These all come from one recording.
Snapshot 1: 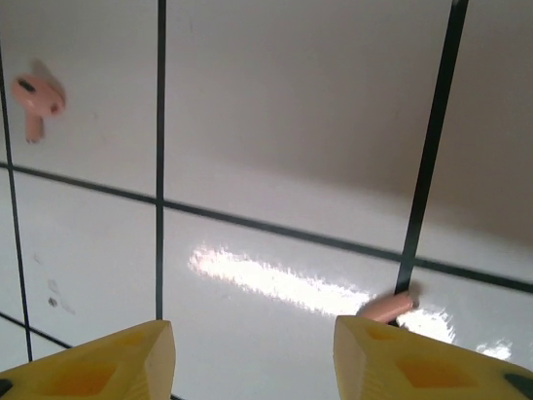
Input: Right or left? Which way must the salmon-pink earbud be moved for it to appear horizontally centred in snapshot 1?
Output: right
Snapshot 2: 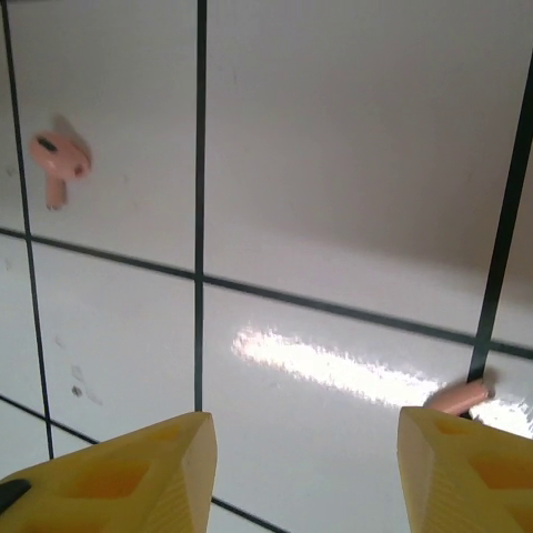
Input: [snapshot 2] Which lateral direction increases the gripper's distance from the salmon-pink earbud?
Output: right
